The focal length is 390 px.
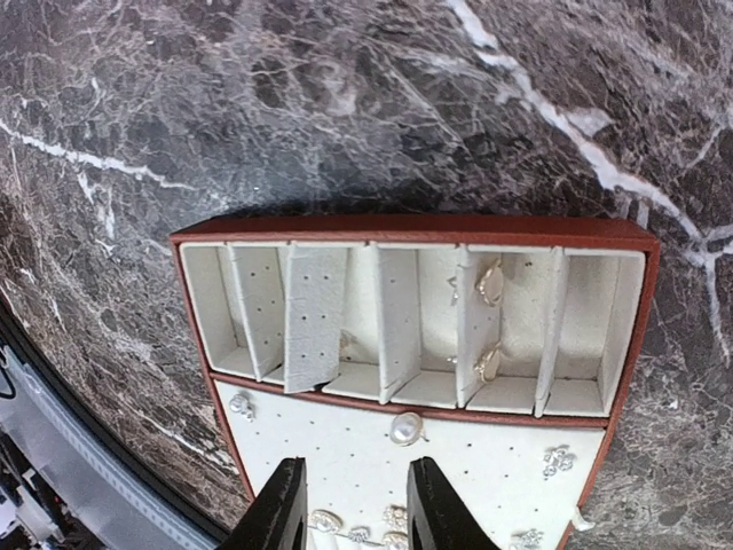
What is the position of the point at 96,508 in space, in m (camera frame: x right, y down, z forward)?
(-0.367, 0.329, 0.406)

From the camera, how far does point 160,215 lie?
6.36 inches

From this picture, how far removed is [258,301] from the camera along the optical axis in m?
0.14

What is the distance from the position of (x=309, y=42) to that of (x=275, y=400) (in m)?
0.13

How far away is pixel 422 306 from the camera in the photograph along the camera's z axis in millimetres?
130

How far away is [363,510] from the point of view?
151mm

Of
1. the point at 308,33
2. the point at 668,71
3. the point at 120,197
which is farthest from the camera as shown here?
the point at 120,197

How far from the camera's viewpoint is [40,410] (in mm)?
340

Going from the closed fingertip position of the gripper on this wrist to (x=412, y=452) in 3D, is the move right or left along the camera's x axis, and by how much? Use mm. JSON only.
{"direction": "right", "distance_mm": 20}

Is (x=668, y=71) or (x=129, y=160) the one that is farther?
(x=129, y=160)

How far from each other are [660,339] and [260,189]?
0.503ft

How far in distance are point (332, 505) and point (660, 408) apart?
5.68 inches

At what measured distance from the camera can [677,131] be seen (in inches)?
3.29

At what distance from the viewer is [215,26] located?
0.398 feet

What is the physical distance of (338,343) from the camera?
136mm

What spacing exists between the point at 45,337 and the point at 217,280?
245 millimetres

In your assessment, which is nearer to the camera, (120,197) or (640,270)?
(640,270)

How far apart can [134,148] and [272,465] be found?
0.16 m

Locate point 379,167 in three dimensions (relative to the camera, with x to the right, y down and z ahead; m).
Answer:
(0.008, -0.034, 0.121)

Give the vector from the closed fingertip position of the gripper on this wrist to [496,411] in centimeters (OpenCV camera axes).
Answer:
(4.4, -0.9, 1.9)

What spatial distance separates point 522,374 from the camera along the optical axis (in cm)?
12.5

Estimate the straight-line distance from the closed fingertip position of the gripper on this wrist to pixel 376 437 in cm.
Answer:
3.9

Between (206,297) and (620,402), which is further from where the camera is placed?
(206,297)

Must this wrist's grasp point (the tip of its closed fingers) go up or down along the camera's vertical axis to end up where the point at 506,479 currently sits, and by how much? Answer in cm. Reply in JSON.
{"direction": "down", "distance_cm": 2.0}

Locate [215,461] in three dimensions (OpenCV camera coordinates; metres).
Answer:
(-0.088, 0.117, 0.218)

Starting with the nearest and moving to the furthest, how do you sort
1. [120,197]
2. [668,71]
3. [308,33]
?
[668,71] → [308,33] → [120,197]

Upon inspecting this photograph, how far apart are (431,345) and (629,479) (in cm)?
11.4
